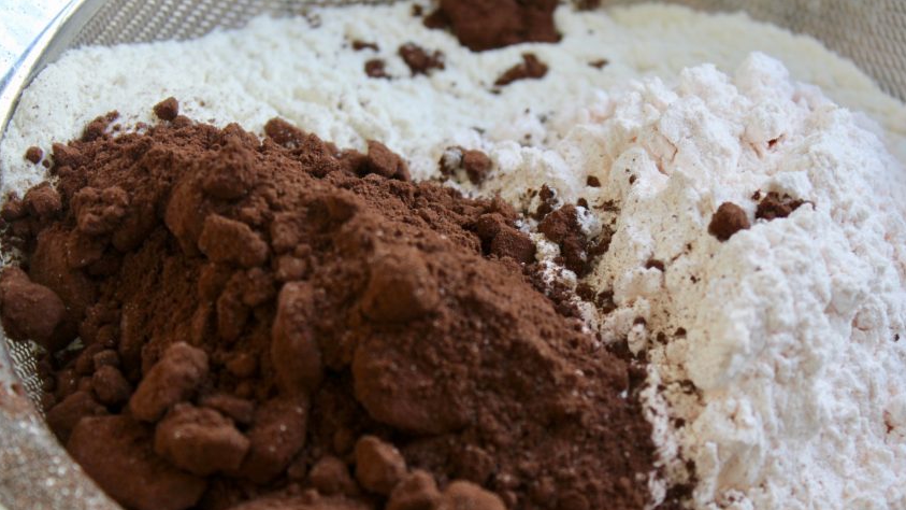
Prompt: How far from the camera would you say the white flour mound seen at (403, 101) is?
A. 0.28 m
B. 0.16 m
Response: A

